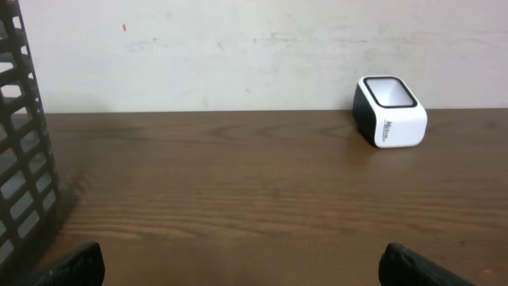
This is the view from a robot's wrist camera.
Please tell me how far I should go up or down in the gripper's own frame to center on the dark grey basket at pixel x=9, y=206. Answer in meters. Down: 0.084 meters
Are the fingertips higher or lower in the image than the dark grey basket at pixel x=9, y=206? Lower
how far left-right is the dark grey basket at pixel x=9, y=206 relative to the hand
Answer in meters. Left: 0.210 meters
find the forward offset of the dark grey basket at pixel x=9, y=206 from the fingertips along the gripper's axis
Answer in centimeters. Around 14.3 centimeters
